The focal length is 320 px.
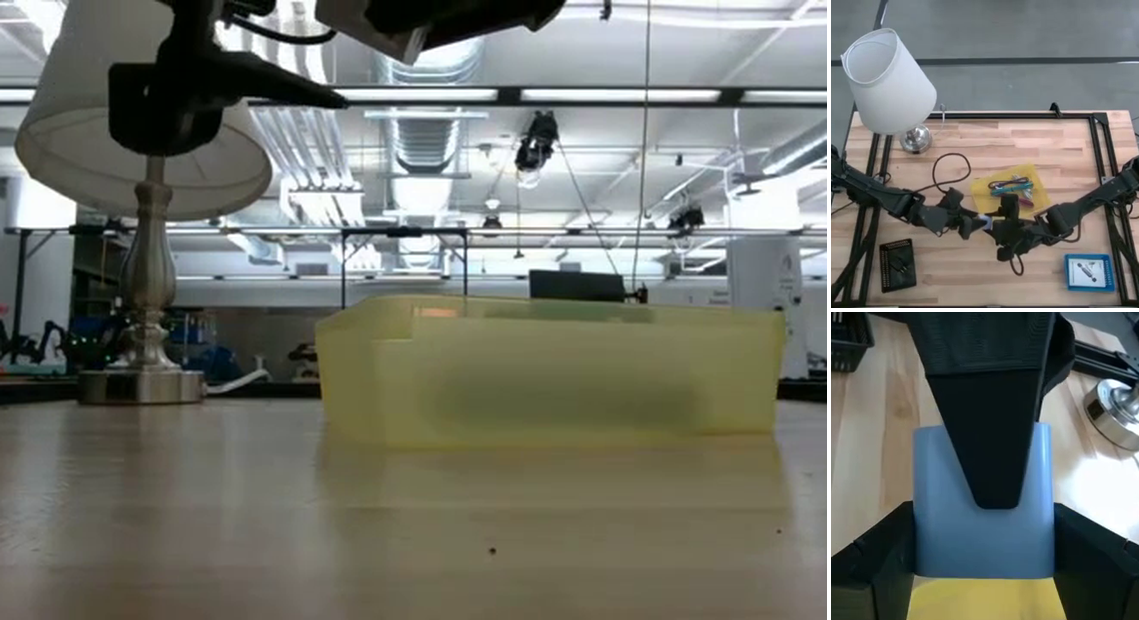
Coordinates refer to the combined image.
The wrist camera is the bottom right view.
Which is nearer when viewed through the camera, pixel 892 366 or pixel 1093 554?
pixel 1093 554

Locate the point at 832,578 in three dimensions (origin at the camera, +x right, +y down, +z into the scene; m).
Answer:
(-0.029, 0.021, 0.058)

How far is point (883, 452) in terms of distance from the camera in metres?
0.32

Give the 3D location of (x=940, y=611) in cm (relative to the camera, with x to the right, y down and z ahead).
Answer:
(-3.7, 12.1, 26.1)

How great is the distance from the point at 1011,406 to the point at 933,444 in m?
0.03

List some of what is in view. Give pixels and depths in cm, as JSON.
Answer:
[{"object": "grey-blue cube", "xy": [981, 511], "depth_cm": 9.0}]

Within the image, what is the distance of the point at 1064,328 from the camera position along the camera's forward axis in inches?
6.83

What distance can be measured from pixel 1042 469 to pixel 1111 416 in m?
0.45

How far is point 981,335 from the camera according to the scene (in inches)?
2.83

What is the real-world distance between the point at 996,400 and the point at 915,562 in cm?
5.3

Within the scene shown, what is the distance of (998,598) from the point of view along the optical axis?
29.1 centimetres

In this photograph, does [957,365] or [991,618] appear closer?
[957,365]

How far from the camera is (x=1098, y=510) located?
0.41 metres

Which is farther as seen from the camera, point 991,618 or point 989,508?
point 991,618

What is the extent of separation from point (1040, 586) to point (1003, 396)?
0.28m

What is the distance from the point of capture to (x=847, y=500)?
10.90 inches

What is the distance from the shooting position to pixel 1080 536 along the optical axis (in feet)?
0.26

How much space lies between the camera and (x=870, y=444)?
32.0 cm
